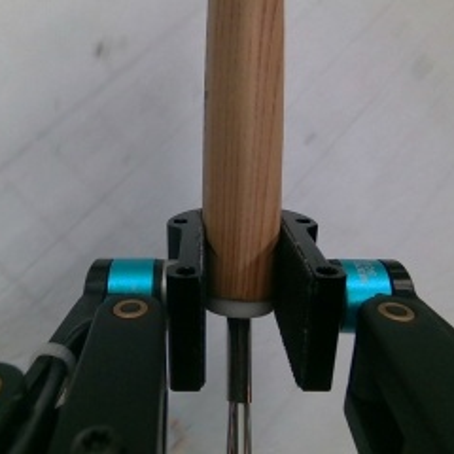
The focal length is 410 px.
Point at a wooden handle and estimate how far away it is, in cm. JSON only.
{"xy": [244, 78], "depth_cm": 7.9}
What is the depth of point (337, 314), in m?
0.074
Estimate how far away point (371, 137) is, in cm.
16.7
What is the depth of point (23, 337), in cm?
12.4
